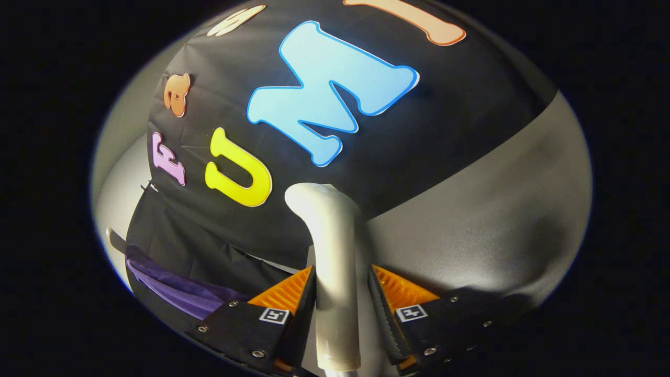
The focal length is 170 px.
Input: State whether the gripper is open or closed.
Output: The gripper is open, with its fingers apart.
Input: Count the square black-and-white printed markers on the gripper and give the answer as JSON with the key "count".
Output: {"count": 2}
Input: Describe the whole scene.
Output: A fisheye view shows a two-fingered gripper with orange, ridged fingertips on either side of a pale, curved, pipe-like object. Behind it is a black sheet decorated with colorful letter cutouts, including a blue M and a yellow U. A smooth grey surface is on the right, and some purple fabric is at the lower left.
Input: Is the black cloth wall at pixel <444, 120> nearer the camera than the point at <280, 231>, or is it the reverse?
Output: The black cloth wall at pixel <444, 120>.
